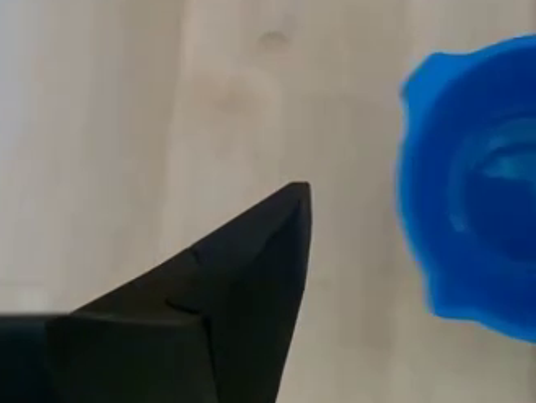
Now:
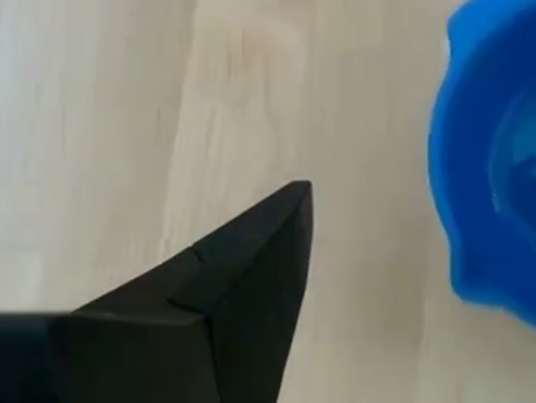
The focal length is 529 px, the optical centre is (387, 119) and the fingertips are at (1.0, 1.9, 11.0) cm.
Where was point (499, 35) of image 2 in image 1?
[450, 90]
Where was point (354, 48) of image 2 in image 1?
[324, 94]
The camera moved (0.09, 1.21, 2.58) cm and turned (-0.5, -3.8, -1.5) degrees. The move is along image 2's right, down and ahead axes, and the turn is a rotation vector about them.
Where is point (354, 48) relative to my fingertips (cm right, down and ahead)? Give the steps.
In image 1: (324, 94)
Lens distortion: small
With the camera's turn undone = (324, 94) rotated by (0.5, 3.8, 1.5) degrees = (360, 88)
Shift in y = 88 − 48 = 40 px
Pixels from centre = 88 − 119 = -31 px
Depth = (focal length × move down − pixels from centre × move ahead) / shift = (529 × 1.21 − (-31) × 2.58) / 40 = (640.09 − (-79.98)) / 40 = 720.07 / 40 = 18.0 cm
Right of the camera = (x − centre x) × depth / focal length = (354 − 387) × 18.0 / 529 = -1.1 cm
Down from the camera = (y − centre y) × depth / focal length = (48 − 119) × 18.0 / 529 = -2.4 cm
Offset = (right, down, depth) − fingertips = (-1.1, -2.4, 18.0) − (1.0, 1.9, 11.0) = (-2.1, -4.3, 7.0) cm
Between the fingers? no
